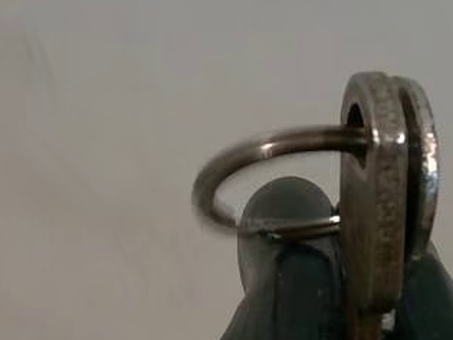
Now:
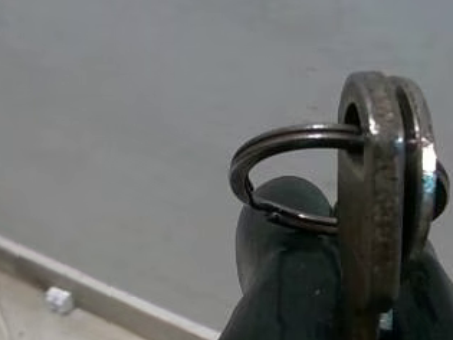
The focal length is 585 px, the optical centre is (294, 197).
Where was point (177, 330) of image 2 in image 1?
out of view
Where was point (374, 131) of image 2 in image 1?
moved
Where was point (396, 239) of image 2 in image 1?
on the gripper
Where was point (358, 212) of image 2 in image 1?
on the gripper
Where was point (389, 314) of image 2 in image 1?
on the gripper
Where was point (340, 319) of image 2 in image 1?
on the gripper
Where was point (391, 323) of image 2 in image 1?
on the gripper
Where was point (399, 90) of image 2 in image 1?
on the gripper
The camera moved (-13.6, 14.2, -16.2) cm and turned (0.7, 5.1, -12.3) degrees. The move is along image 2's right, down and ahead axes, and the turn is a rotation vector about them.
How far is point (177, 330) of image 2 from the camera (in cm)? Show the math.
In image 1: out of view, so can't triangulate
Depth ≈ 85.3 cm
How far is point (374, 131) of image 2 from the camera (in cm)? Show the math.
In image 1: it moved, so can't triangulate
Depth ≈ 6.2 cm
